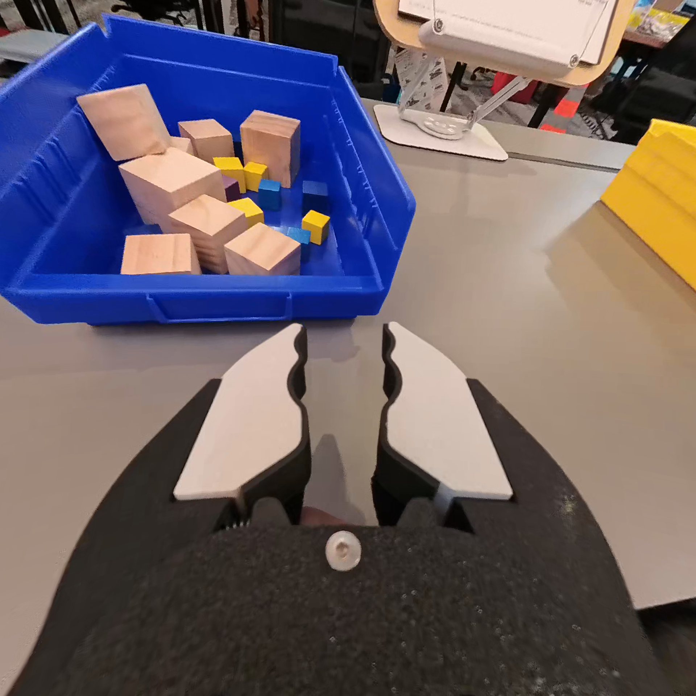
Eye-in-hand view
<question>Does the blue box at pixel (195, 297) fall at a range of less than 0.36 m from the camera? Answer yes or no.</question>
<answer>yes</answer>
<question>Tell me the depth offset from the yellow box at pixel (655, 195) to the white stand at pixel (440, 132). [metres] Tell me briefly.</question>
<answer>Roughly 0.107 m.</answer>
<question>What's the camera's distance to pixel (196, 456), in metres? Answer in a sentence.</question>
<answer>It's roughly 0.069 m from the lens.</answer>
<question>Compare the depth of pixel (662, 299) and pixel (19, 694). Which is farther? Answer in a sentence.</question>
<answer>Pixel (662, 299) sits farther back.</answer>
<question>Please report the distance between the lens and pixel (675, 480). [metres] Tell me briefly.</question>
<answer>Roughly 0.203 m.</answer>
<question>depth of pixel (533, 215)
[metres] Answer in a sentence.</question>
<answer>The depth is 0.398 m.</answer>
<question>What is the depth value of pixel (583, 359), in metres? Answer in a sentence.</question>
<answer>Pixel (583, 359) sits about 0.255 m away.</answer>
